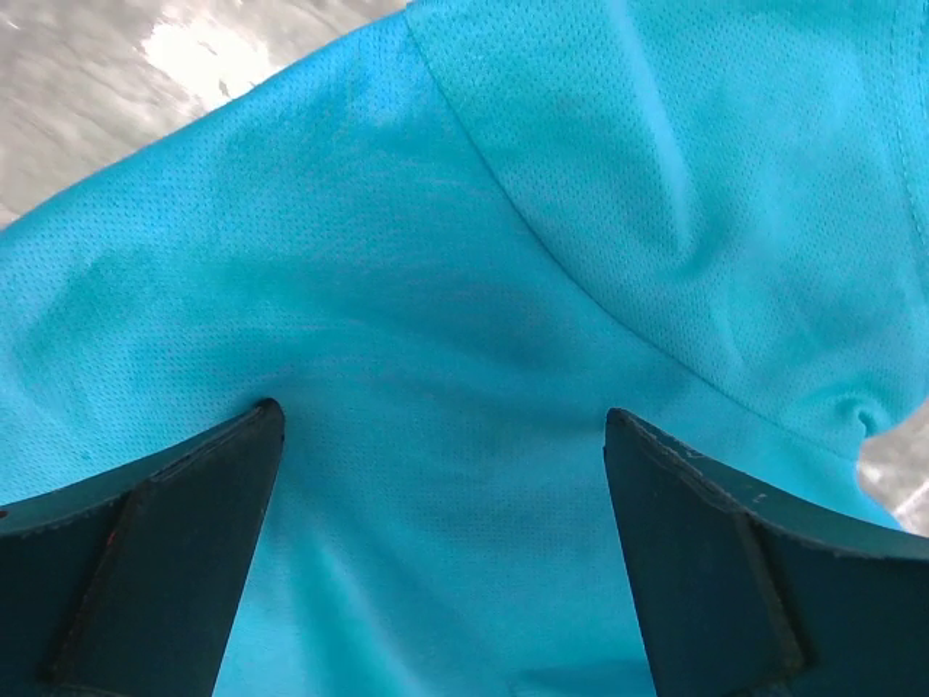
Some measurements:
(1) Give me the depth of the teal-blue cloth at (495, 224). In cm, please. Roughly is fine. Format: JSON
Solution: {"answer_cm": 14}
